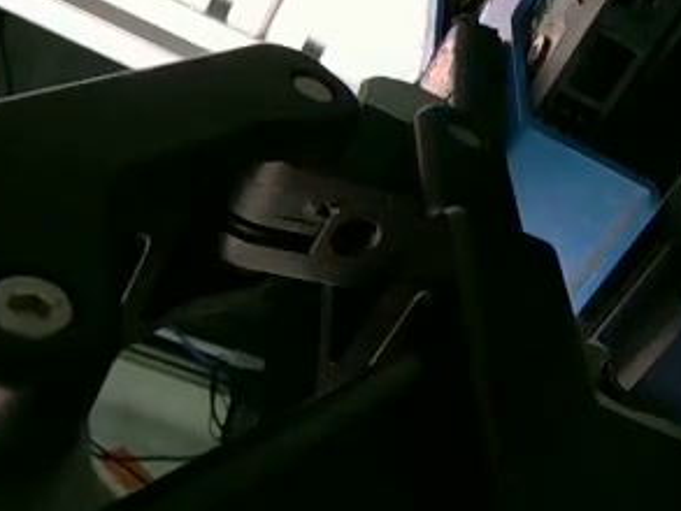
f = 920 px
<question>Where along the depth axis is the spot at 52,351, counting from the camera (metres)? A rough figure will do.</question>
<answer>0.07 metres.</answer>
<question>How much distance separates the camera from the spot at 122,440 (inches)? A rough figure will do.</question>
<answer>59 inches.</answer>
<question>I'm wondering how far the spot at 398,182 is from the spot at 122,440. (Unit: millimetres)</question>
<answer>1451 millimetres.</answer>
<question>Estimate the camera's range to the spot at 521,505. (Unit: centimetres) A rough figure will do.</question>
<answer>7 centimetres.</answer>
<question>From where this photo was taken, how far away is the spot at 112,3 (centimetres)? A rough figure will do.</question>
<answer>38 centimetres.</answer>
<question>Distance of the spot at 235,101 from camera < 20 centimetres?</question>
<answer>Yes.</answer>
